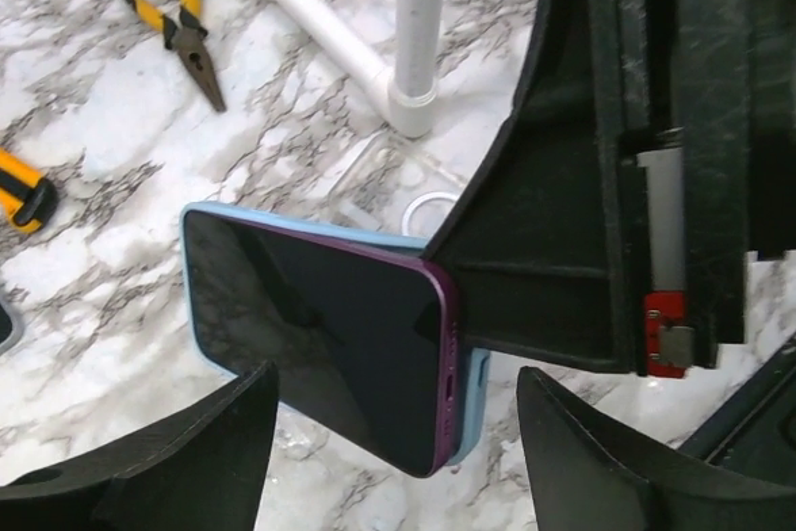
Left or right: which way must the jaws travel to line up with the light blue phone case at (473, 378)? right
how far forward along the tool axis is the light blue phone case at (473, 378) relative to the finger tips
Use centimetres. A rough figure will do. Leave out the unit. 1
